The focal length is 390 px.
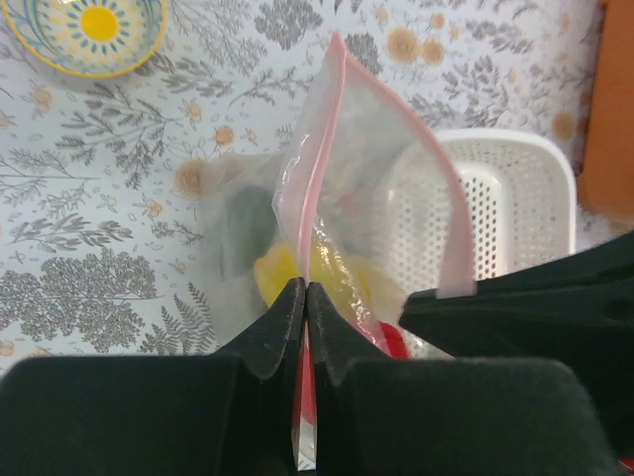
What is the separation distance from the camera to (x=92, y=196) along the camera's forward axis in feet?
1.254

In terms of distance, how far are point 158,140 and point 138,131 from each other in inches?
0.83

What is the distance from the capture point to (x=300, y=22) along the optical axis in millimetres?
423

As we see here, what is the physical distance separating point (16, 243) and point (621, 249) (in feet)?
1.490

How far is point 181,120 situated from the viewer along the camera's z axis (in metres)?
0.399

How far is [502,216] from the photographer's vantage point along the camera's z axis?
51.0 cm

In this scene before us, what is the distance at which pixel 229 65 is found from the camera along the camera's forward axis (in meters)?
0.407

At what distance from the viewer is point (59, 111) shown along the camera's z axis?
0.368 m

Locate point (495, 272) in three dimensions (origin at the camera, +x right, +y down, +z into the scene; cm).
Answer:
(25.0, 4.1, 51.7)

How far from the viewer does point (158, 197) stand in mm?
399

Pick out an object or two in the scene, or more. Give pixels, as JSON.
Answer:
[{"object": "pink zipper", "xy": [319, 159]}]

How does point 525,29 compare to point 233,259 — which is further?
point 525,29

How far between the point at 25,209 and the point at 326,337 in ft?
1.297

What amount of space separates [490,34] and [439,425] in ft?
1.905

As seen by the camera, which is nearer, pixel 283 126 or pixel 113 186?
pixel 113 186

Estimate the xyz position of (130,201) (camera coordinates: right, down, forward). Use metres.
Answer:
(-0.181, -0.040, 0.392)

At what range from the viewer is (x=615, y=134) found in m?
0.485

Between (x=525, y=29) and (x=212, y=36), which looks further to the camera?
(x=525, y=29)
